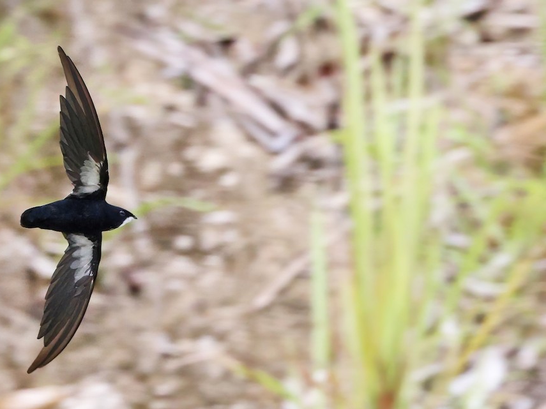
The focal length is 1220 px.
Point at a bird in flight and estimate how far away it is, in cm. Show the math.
Location: (75, 217)
Opposite edges: (49, 362), (60, 47)
Size in pixels = sqrt((60 - 49)^2 + (362 - 47)^2) = 315 px
Physical size: about 33.5 cm
Depth = focal length * physical size / size in pixels = 1220 * 33.5 / 315 = 129.7 cm
